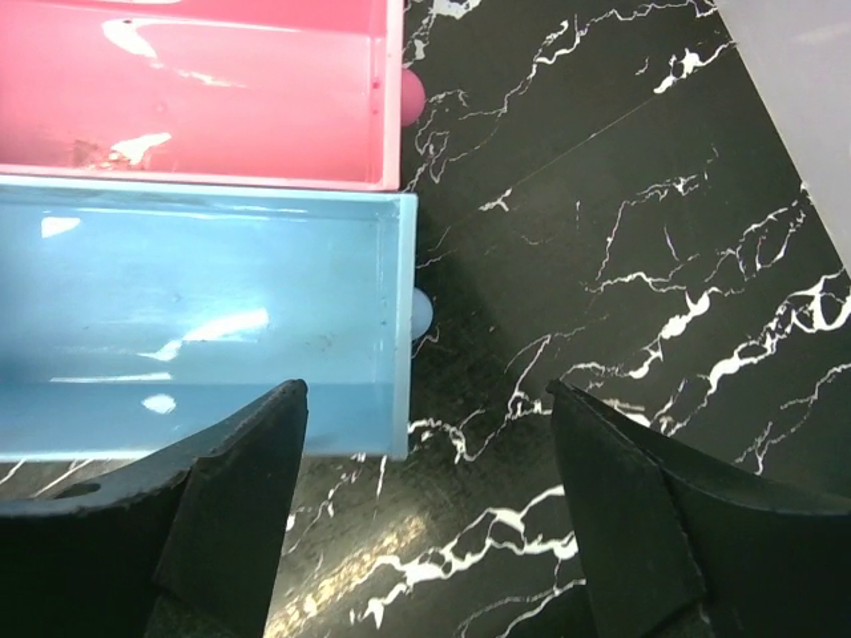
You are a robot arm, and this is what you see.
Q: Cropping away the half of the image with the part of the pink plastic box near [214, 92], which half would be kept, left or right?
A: Right.
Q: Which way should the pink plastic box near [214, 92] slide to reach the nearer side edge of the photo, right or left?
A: Left.
